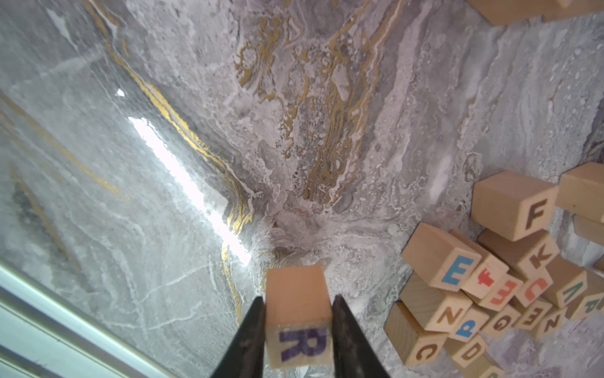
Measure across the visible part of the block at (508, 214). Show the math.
Real span: about 4.2 cm
Edges: (503, 236), (520, 174)
Apparent span = sqrt((520 - 503)^2 + (236 - 174)^2) = 64 px
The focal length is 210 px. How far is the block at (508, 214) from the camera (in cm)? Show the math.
Distance = focal length * real span / apparent span = 210 * 4.2 / 64 = 13.8 cm
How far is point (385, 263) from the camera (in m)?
0.163
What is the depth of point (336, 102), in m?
0.112
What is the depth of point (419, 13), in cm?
10.6
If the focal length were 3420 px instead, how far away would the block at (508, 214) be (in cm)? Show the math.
Distance = focal length * real span / apparent span = 3420 * 4.2 / 64 = 224.4 cm
